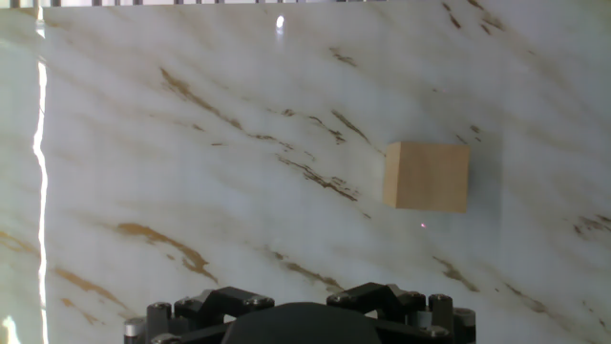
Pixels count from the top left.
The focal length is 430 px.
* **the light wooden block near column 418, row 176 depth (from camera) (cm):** 37
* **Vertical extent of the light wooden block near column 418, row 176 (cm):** 6
